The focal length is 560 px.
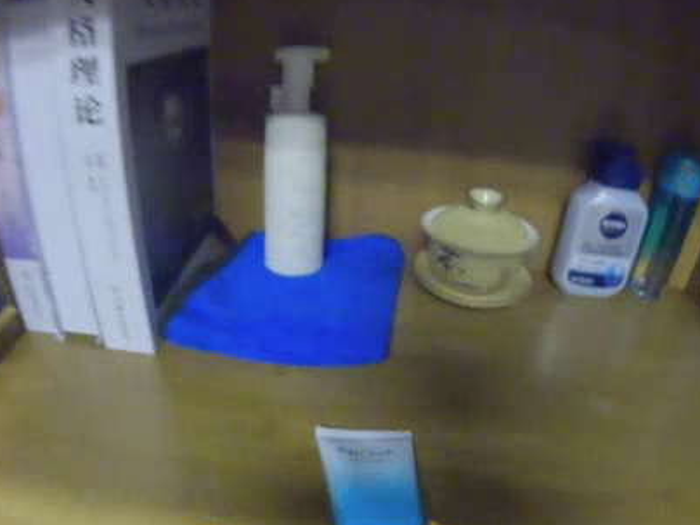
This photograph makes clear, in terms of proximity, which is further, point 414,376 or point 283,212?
point 283,212

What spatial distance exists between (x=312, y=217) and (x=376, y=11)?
174 mm

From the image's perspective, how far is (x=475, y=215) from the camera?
0.375m

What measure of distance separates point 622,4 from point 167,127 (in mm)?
331

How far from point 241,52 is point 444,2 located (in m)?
0.148

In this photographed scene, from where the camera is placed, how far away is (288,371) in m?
0.316

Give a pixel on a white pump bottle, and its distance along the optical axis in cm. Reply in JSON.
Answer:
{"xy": [298, 168], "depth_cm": 36.5}

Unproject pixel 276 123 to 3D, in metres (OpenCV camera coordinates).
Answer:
(-0.048, -0.106, 0.358)

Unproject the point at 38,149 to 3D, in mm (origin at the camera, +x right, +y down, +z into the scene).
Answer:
(-165, -74, 261)

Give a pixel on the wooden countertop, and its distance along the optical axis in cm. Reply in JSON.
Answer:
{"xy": [631, 466], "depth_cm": 24.7}

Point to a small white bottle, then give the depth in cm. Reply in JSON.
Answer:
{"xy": [602, 229], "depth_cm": 38.0}

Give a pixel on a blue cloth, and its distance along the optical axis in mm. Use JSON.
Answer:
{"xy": [293, 309], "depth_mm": 342}

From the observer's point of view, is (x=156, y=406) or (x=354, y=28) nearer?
(x=156, y=406)

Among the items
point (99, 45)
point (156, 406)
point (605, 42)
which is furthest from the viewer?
point (605, 42)

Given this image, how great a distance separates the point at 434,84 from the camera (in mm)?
376

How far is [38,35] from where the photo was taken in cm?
22.6

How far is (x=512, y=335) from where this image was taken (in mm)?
361

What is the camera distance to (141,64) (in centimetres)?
26.4

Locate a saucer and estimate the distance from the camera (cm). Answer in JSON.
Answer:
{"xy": [499, 298], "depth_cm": 37.5}

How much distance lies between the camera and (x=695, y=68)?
0.343 m

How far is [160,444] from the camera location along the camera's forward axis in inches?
10.02

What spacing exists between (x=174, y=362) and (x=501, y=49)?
1.064ft
